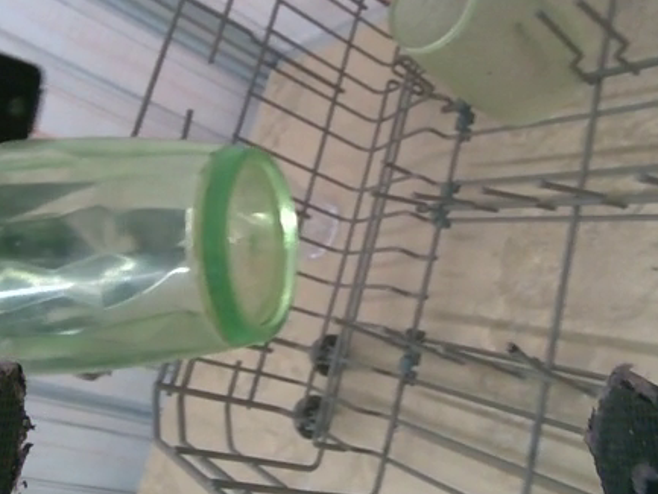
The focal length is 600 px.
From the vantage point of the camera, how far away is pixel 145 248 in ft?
0.531

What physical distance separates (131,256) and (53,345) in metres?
0.039

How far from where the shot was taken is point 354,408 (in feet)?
1.520

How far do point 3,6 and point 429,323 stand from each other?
26.11 inches

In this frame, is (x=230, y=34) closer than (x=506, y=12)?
No

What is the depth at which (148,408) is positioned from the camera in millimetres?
858

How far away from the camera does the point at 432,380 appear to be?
44.8 centimetres

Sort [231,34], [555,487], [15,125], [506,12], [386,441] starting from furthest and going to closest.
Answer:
[231,34] → [386,441] → [555,487] → [506,12] → [15,125]

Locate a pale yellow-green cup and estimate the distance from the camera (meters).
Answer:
[490, 34], 0.310 meters

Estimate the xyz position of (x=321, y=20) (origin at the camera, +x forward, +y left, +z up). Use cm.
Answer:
(77.7, 1.0, 30.3)

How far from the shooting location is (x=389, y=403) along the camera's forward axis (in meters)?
0.473

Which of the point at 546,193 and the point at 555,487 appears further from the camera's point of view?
the point at 546,193

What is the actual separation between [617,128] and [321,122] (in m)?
0.378

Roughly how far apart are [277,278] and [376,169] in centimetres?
41.2

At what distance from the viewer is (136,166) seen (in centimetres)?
17.0

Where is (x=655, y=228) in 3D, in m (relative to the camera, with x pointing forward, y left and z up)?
(0.352, -0.188, 0.011)

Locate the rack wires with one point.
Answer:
(566, 277)

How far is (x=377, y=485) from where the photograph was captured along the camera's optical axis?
0.450m

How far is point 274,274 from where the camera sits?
189mm
